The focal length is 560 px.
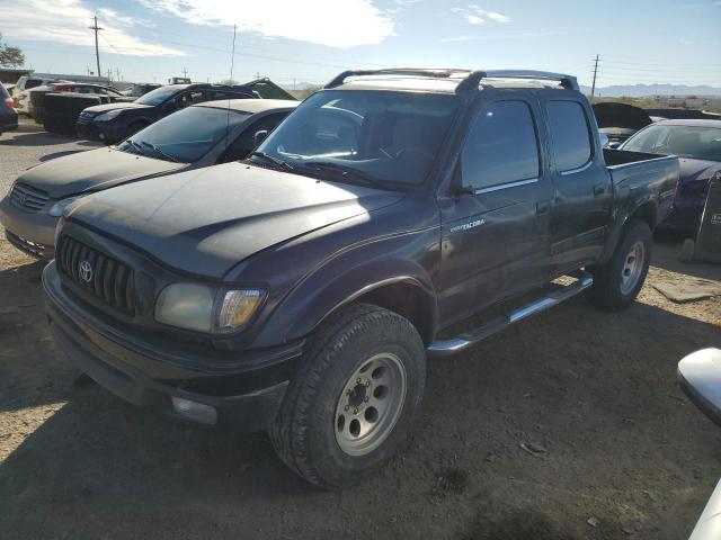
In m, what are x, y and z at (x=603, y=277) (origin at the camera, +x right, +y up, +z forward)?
(2.18, -0.07, 5.01)

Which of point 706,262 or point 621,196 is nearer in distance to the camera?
point 621,196

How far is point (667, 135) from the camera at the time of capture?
8750 millimetres

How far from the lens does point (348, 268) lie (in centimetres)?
250

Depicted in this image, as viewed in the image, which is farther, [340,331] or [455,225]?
[455,225]

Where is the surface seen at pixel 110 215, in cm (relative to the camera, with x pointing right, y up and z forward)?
(-123, 27, 275)

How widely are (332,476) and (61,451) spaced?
1.45 meters

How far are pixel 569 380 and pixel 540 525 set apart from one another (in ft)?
5.22

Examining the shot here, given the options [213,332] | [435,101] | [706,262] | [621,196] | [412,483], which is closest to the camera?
[213,332]

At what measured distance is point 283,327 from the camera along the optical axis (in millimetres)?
2287

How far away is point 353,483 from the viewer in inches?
106

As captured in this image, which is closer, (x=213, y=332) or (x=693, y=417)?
(x=213, y=332)

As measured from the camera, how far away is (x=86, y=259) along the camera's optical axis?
269 centimetres

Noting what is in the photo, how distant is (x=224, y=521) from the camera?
2.50 m

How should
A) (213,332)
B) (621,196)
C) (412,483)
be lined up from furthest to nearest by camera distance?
(621,196) → (412,483) → (213,332)

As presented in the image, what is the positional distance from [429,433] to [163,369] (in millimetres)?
1637

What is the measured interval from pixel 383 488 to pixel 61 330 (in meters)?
1.82

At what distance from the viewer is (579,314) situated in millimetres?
5203

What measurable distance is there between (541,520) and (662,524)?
0.58 metres

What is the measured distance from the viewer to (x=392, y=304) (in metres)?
3.02

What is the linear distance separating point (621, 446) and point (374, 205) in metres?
2.01

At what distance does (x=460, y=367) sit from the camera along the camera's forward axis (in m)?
4.08

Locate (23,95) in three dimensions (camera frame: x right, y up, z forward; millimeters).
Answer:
(-13590, 7056, 22500)
